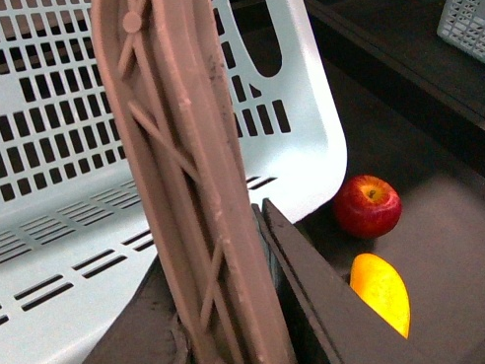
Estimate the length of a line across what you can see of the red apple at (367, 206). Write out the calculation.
Physical size ≈ 7.9 cm
Endpoints: (353, 235), (381, 179)
Size in the image = √((381 - 353)² + (235 - 179)²) = 63 px
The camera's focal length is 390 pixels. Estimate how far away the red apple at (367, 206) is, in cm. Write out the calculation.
Depth = focal length × physical size / size in the image = 390 × 7.9 / 63 = 48.9 cm
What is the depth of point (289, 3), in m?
0.266
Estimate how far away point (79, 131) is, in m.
0.369
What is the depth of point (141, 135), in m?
0.072
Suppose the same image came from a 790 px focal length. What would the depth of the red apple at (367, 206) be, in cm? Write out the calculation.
Depth = focal length × physical size / size in the image = 790 × 7.9 / 63 = 99.1 cm
